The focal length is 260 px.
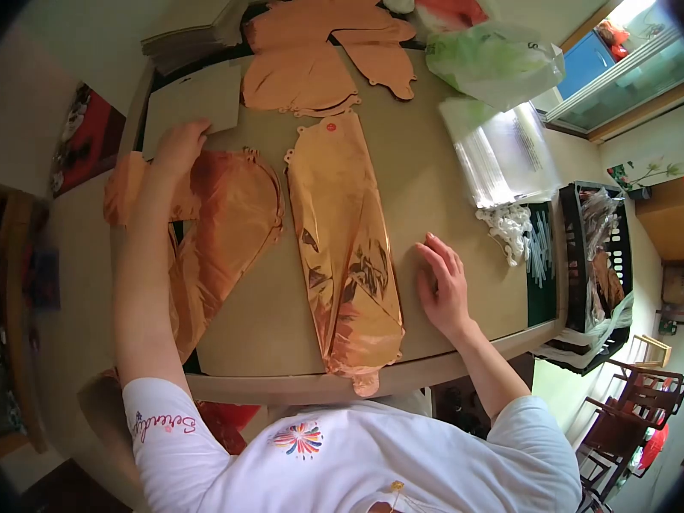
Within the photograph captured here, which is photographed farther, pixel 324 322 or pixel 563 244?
pixel 563 244

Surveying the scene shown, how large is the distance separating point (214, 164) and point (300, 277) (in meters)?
0.236

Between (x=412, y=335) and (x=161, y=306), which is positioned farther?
(x=412, y=335)

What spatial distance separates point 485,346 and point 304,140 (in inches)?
16.76

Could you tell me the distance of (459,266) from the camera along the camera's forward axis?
1.186 feet

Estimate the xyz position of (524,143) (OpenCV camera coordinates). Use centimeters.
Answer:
(36.2, -22.4, 39.3)

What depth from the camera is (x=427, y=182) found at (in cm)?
40.2

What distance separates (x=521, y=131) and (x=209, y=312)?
0.667 metres

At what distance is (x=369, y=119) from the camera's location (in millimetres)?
394

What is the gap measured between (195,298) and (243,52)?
19.05 inches

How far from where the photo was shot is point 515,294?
1.326ft

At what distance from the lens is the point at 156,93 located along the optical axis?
14.19 inches

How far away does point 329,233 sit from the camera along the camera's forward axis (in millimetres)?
378

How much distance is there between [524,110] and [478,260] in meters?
0.361

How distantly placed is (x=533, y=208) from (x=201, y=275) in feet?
2.048

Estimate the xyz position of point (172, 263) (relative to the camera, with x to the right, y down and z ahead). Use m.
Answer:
(-0.278, 0.011, 0.366)

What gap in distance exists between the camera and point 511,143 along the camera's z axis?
0.393 m

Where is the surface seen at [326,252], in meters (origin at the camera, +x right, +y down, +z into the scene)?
(-0.022, -0.005, 0.379)

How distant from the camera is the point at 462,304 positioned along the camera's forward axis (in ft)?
1.154

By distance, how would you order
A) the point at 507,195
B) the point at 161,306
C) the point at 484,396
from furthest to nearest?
1. the point at 507,195
2. the point at 484,396
3. the point at 161,306

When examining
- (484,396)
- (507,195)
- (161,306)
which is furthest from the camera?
(507,195)

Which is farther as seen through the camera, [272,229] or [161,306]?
[272,229]

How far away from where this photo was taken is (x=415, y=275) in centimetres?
38.5
